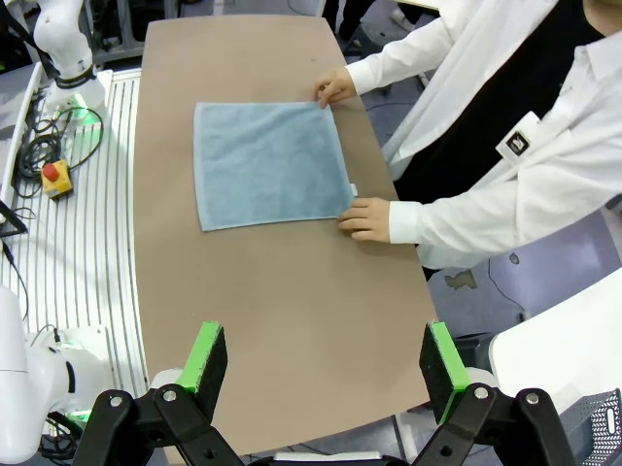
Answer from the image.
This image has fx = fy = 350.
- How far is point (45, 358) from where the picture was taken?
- Approx. 426 millimetres
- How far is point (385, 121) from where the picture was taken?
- Approx. 2152 millimetres
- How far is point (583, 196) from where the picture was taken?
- Approx. 439 millimetres
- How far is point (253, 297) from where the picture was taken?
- Approx. 656 millimetres
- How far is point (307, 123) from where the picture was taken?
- Approx. 842 millimetres
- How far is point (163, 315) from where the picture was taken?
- Approx. 603 millimetres
